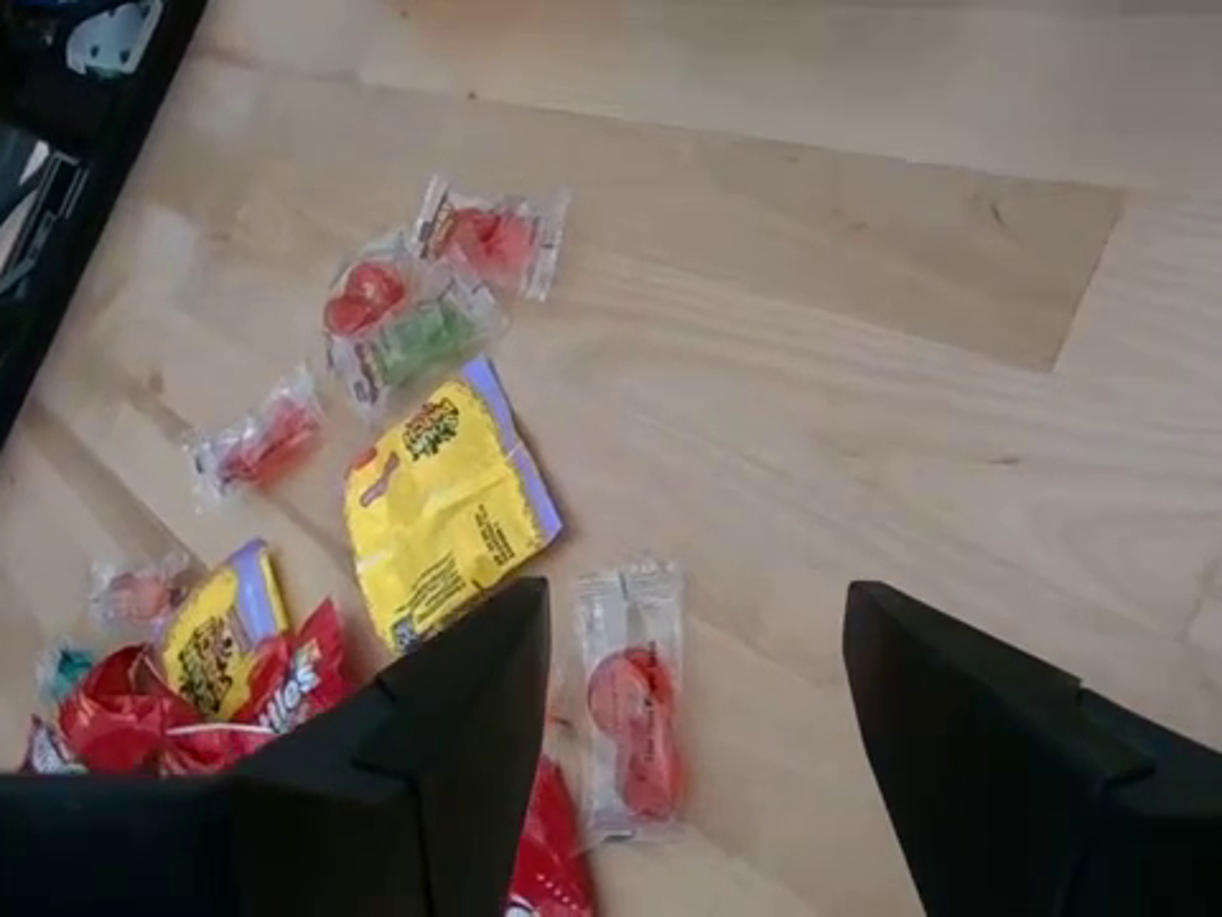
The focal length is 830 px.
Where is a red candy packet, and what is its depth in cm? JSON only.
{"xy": [538, 862], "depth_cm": 22.6}
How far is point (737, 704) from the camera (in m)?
0.22
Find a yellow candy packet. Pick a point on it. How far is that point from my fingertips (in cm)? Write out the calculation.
Where the fingertips would meet: pixel (702, 604), depth ~ 10.9 cm
Yellow candy packet: pixel (449, 505), depth ~ 27.6 cm
Ahead = object depth - fingertip depth = 27.6 - 10.9 = 16.7 cm
Right of the fingertips ~ -6.8 cm
Down from the fingertips ~ -0.5 cm
Total distance = sqrt(ahead**2 + right**2 + down**2) = sqrt(16.7**2 + (-6.8)**2 + (-0.5)**2) = 18.0 cm
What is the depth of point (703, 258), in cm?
26.1
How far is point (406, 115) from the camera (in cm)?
37.3
